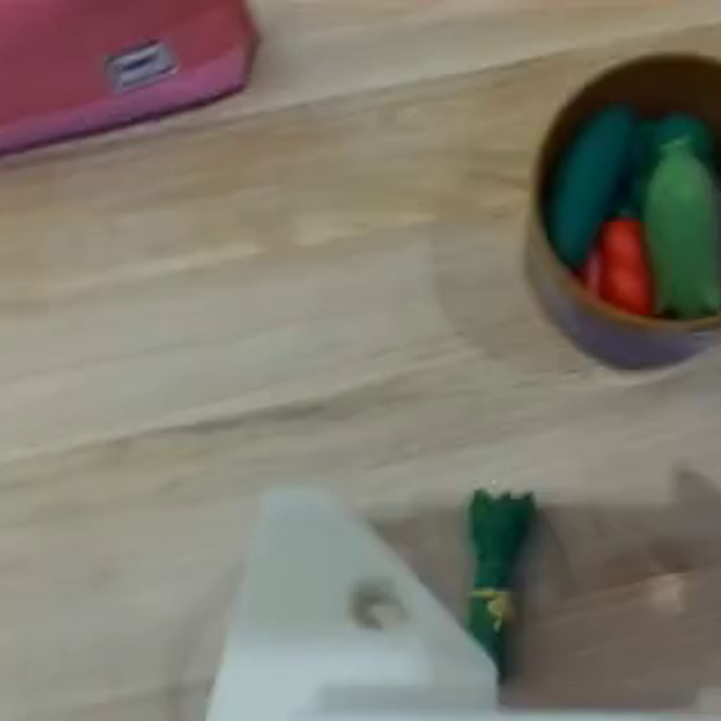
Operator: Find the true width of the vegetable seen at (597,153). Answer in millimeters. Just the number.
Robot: 33
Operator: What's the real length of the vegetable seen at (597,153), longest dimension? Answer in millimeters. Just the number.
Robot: 87
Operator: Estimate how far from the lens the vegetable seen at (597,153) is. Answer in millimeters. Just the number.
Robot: 442
